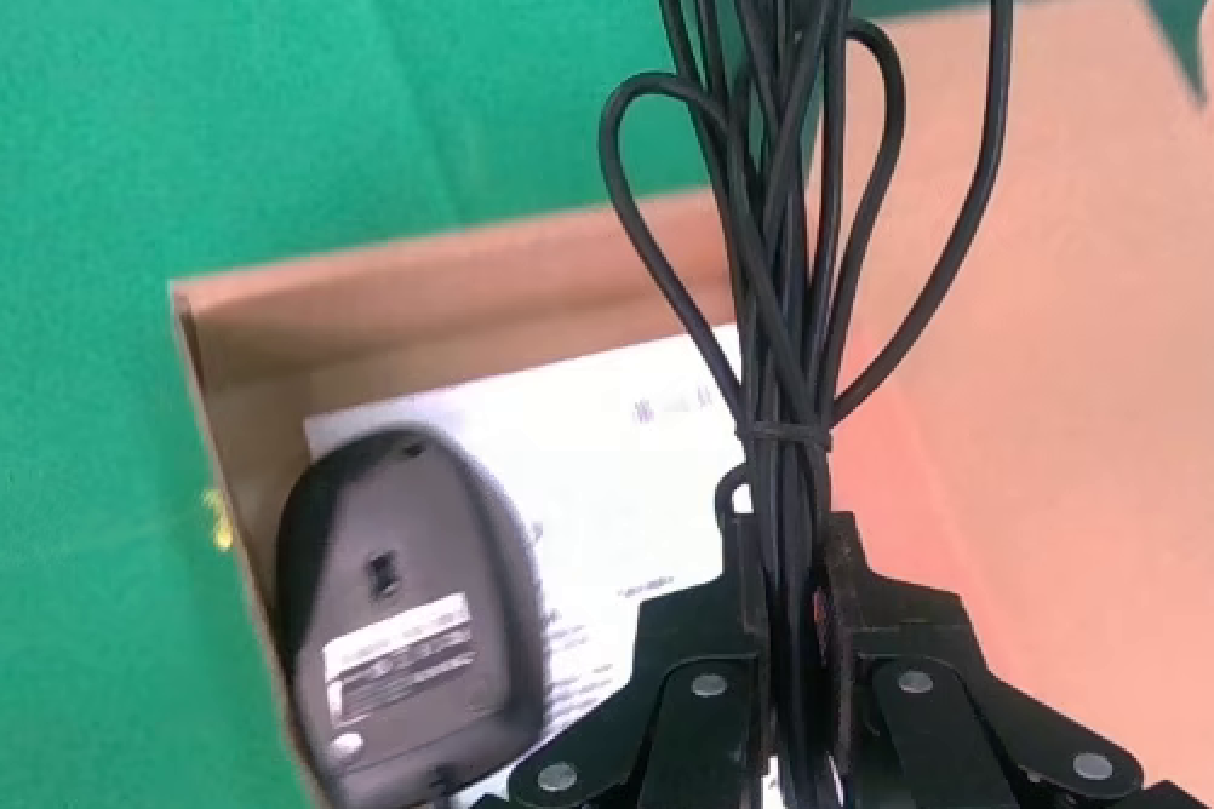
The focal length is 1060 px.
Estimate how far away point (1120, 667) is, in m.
0.350
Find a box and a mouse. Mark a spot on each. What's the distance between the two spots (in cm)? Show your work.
Box: pixel (1157, 456), depth: about 38.3 cm
Mouse: pixel (405, 577), depth: about 24.7 cm
Gap in the image plane: about 23.5 cm
Depth gap = 38.3 - 24.7 = 13.6 cm
Straight-line distance = sqrt(gap in the image plane^2 + depth gap^2) = sqrt(23.5^2 + 13.6^2) = 27.2 cm
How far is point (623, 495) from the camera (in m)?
0.305
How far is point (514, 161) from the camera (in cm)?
32.9
